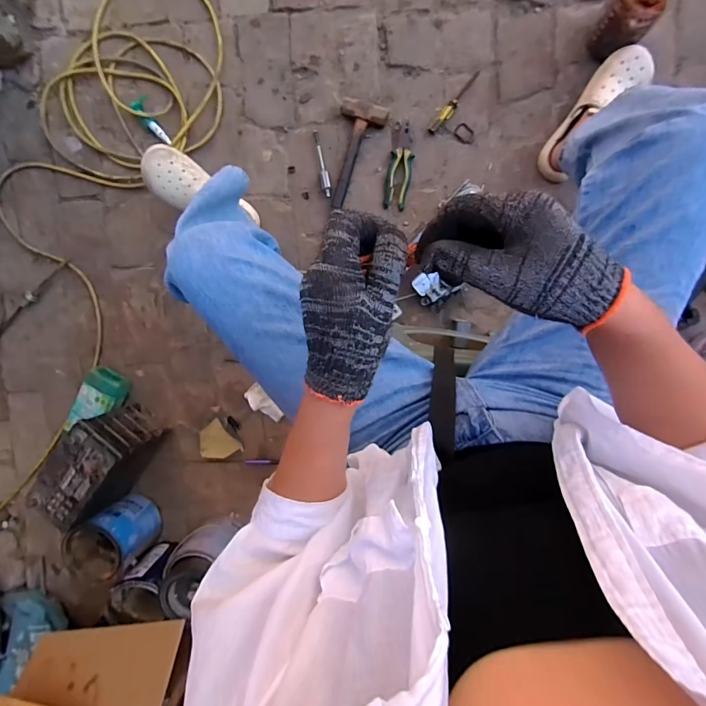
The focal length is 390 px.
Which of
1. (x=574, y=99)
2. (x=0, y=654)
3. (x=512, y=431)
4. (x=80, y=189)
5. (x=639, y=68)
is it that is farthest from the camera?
(x=0, y=654)

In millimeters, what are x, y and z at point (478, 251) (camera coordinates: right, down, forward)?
(84, -68, 260)

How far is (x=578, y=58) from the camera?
0.812 metres

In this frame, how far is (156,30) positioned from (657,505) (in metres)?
1.224

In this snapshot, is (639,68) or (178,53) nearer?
(639,68)

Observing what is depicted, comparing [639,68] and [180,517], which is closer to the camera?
[639,68]

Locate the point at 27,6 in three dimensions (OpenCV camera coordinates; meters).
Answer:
(-0.720, -0.769, 0.877)

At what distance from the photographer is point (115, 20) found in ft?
2.938

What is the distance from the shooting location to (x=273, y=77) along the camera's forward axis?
87.9cm

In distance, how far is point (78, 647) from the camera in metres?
0.870

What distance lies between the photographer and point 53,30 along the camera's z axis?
913 millimetres

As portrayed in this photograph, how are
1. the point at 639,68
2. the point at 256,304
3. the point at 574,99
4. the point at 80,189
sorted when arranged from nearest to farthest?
the point at 256,304 → the point at 639,68 → the point at 574,99 → the point at 80,189

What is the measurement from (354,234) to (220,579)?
0.316 meters

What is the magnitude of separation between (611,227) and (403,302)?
0.505 m

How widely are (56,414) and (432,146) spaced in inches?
47.67

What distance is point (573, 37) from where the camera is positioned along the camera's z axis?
0.811m

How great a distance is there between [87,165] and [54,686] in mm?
1130

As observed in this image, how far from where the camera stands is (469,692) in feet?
0.632

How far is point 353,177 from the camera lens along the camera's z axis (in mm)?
899

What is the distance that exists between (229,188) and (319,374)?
517 mm

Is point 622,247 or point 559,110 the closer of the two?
point 622,247

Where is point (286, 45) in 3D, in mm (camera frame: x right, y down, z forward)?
(-147, -682, 868)

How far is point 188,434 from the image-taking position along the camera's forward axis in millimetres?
1028
